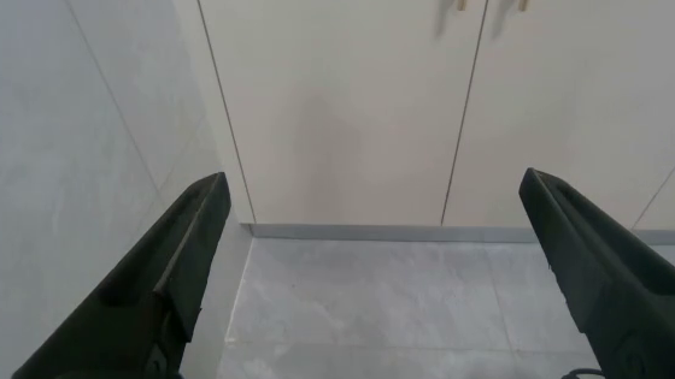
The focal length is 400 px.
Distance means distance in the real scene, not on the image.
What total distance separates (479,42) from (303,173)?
344 mm

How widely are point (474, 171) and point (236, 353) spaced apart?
544 mm

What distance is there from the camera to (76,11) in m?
0.374

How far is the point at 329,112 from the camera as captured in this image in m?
0.612

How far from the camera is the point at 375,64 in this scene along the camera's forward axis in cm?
55.8

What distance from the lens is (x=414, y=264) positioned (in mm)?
859

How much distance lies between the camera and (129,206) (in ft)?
1.457

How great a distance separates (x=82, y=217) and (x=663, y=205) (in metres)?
0.899

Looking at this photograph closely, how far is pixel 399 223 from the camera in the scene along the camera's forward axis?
29.74 inches

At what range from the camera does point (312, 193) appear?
2.357 ft

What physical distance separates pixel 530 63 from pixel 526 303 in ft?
1.617

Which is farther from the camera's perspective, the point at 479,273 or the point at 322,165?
the point at 479,273

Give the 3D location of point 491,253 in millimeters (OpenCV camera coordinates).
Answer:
(348, 144, 875)

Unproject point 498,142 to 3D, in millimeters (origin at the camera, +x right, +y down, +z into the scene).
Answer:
(261, -76, 631)

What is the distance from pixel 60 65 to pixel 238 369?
568mm

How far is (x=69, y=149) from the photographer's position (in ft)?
1.192

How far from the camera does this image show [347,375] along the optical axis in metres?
0.698

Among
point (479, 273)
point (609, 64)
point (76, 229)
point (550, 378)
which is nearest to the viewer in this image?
point (76, 229)

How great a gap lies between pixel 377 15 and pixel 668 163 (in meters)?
0.549

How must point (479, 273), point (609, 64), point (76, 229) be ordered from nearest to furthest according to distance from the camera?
point (76, 229)
point (609, 64)
point (479, 273)

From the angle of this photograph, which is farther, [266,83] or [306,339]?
[306,339]

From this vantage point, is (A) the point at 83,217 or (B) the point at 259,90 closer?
(A) the point at 83,217

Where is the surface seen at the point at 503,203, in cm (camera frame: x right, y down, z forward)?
(30.6, 2.7, 71.5)
